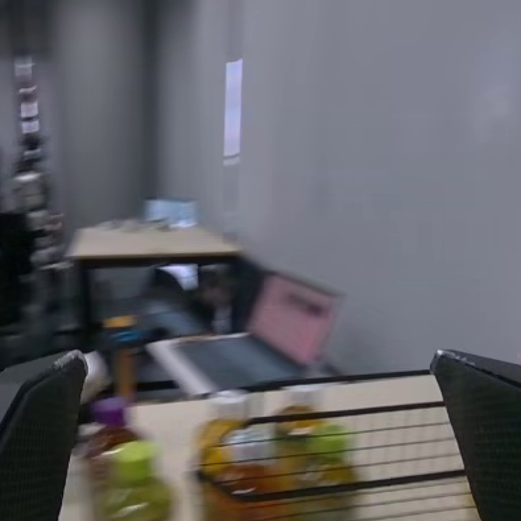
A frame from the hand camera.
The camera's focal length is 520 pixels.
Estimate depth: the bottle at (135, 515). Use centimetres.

Estimated at 38.2 centimetres.

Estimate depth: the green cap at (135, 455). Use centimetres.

Estimated at 38.6 centimetres.

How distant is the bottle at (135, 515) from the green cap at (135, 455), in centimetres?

Around 4.3 centimetres, point to point.

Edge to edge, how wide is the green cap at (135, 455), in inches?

I'd estimate 1.2 inches.

